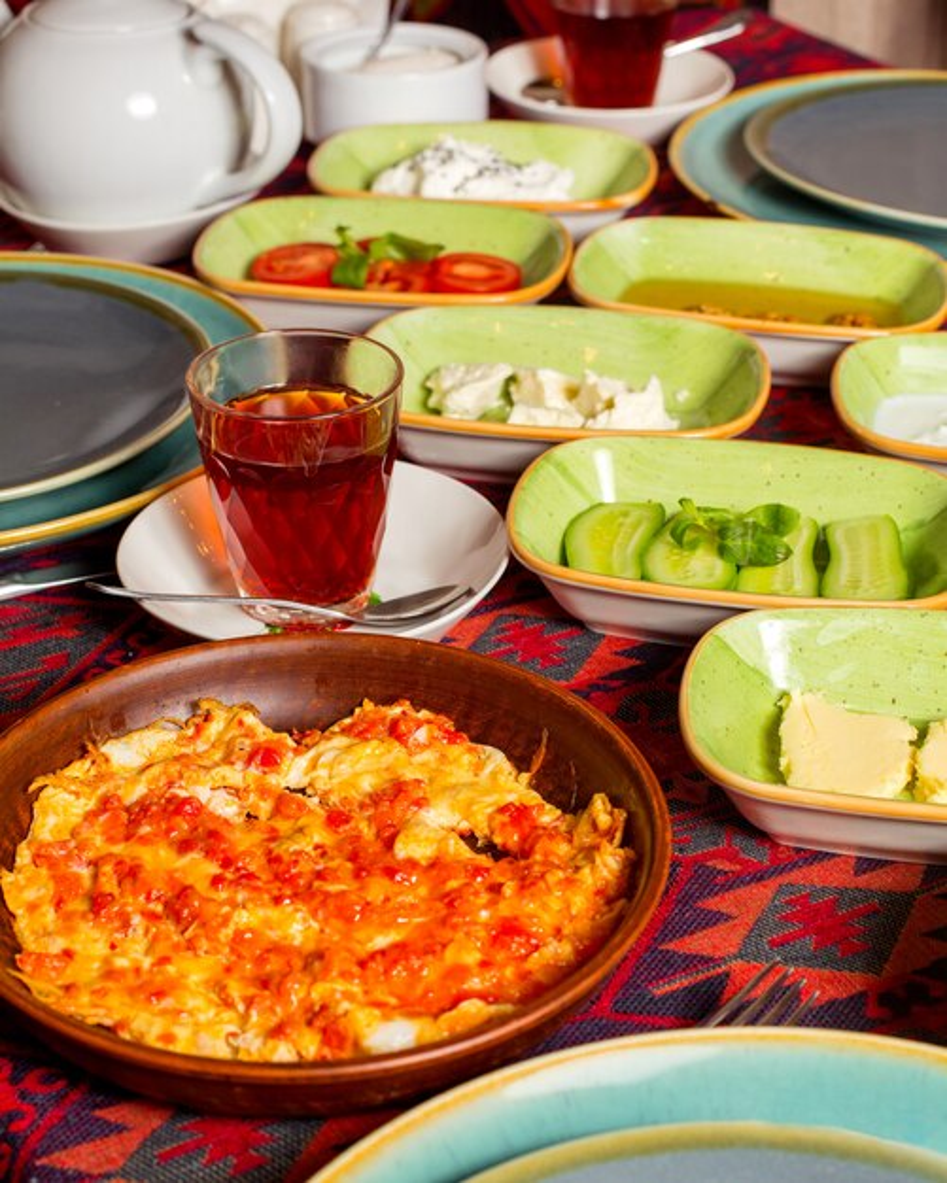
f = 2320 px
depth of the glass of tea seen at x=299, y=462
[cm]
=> 70.7 cm
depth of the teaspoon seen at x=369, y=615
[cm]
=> 71.9 cm
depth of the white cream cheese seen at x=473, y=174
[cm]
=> 99.2 cm
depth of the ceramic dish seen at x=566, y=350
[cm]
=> 86.1 cm
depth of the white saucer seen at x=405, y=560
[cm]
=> 75.0 cm
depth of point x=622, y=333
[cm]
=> 85.8 cm
